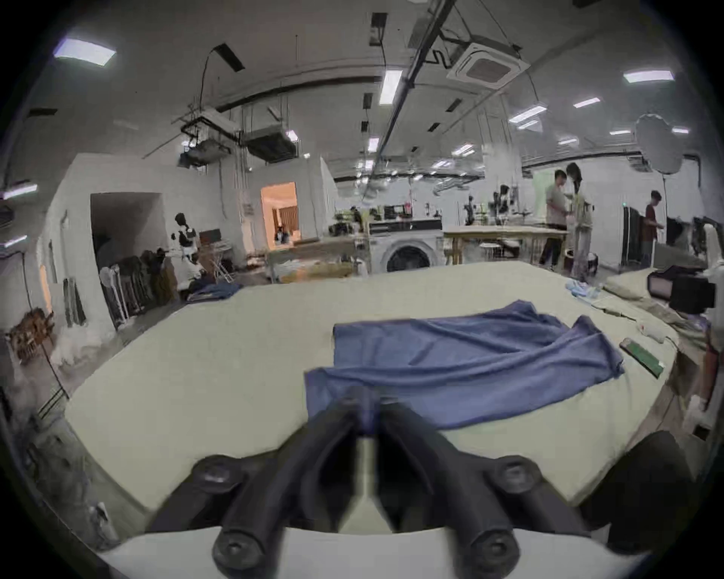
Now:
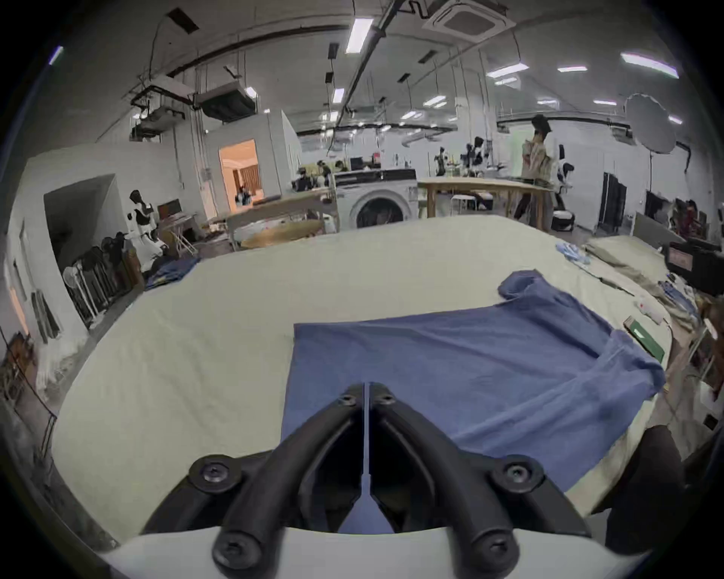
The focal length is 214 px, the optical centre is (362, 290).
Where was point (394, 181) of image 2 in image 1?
[423, 230]
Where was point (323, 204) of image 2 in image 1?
[357, 249]
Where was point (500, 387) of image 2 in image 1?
[490, 387]
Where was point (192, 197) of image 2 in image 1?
[233, 229]
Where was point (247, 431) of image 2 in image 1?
[285, 403]
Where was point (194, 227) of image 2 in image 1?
[232, 258]
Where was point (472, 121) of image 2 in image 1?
[498, 168]
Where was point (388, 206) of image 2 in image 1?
[416, 254]
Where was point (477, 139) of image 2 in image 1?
[503, 187]
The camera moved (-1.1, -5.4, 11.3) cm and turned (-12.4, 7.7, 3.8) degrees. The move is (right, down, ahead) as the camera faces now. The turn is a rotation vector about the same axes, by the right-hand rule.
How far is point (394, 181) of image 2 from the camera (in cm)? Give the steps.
Match in image 1: (423, 230)
Lens distortion: too large to triangulate
Depth: about 132.8 cm
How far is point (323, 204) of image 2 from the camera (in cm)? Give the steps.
Match in image 1: (357, 249)
Lens distortion: small
Without the rotation = (357, 249) rotated by (12.4, -7.7, -3.8) degrees = (322, 199)
Disparity in y = 199 - 204 = -5 px, too small to triangulate
Depth: about 145.5 cm
